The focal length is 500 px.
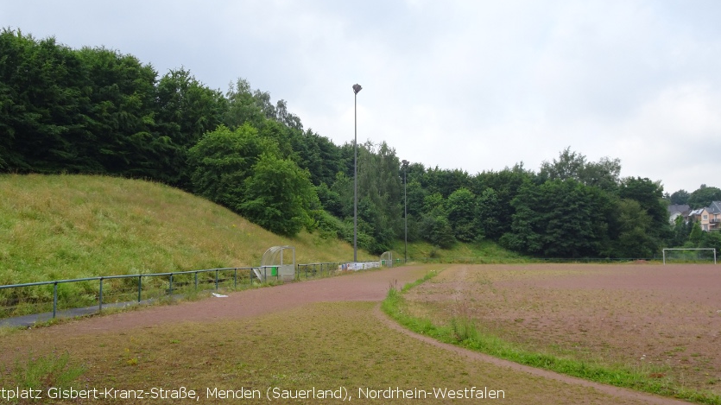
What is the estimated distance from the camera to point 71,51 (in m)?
45.0

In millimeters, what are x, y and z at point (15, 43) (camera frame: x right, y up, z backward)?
(-27711, 12739, -40189)

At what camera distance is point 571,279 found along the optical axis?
3254 cm

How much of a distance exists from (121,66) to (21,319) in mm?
44280

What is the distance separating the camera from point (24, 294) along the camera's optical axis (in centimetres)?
1411

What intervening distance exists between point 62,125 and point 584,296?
4203cm

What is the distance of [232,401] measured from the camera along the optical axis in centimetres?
549

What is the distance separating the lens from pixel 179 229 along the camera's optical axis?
33.3 meters

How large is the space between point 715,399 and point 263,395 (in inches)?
208

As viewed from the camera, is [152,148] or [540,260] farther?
[540,260]

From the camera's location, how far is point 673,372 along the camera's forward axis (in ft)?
24.4

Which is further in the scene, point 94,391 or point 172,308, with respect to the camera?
point 172,308

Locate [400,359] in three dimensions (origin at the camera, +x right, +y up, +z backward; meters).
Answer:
(0.63, -2.50, -8.03)

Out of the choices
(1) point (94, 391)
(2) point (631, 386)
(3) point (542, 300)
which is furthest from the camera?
(3) point (542, 300)

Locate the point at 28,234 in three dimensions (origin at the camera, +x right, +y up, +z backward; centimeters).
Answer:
(-1350, -130, -2034)

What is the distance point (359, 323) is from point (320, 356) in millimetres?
4210

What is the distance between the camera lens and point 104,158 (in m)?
47.8

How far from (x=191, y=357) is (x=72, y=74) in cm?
4592

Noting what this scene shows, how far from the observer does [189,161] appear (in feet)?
172

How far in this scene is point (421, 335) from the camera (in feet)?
35.2

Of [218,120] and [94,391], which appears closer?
[94,391]

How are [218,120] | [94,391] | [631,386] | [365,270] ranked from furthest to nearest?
1. [218,120]
2. [365,270]
3. [631,386]
4. [94,391]

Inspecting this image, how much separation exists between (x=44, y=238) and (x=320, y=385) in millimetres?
19659
